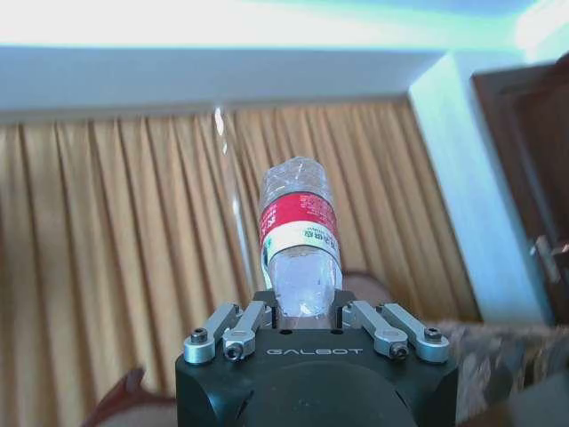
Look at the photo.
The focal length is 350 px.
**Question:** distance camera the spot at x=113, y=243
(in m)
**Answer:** Close to 2.09 m.

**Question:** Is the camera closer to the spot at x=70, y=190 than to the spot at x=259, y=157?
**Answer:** Yes.

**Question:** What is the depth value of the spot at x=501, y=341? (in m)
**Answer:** The camera is 1.17 m from the spot at x=501, y=341.

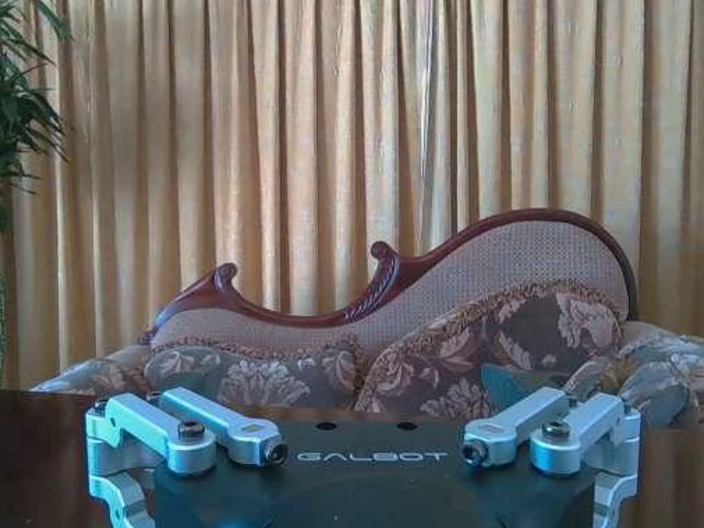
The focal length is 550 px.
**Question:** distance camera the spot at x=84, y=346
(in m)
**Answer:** Close to 2.65 m.

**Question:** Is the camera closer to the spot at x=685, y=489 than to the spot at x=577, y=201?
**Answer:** Yes.

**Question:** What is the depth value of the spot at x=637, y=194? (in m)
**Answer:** The camera is 2.27 m from the spot at x=637, y=194.

